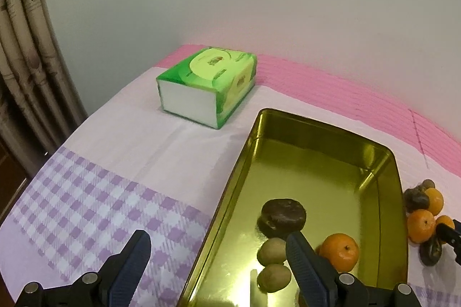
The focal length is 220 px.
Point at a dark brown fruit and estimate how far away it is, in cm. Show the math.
Position in the image: (281, 217)
Edges: (259, 216), (305, 220)
Apparent size = sqrt((305 - 259)**2 + (220 - 216)**2) = 46 px
Actual size ~ 4.1 cm
Depth = focal length * actual size / apparent size = 220 * 4.1 / 46 = 19.6 cm
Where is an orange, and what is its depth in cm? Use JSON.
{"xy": [339, 248], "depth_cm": 16.2}
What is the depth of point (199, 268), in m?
0.144
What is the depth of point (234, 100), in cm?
29.5
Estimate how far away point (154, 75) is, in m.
0.390
